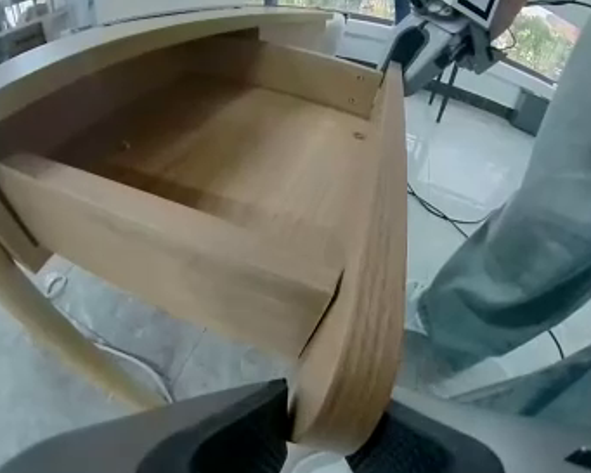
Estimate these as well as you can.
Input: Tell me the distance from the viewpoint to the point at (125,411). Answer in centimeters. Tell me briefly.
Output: From the lens, the point at (125,411) is about 37.4 cm away.
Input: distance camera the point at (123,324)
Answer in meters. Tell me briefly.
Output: Seen from the camera, the point at (123,324) lies at a depth of 0.476 m.
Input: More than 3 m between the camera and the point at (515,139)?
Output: No.
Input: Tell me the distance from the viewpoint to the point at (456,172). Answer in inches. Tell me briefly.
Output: The distance from the camera to the point at (456,172) is 37.5 in.
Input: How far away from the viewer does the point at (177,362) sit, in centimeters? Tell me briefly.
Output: The point at (177,362) has a depth from the camera of 43.3 cm.
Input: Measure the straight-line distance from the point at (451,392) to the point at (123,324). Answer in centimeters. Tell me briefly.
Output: The real-world distance between the point at (451,392) and the point at (123,324) is approximately 66.7 cm.
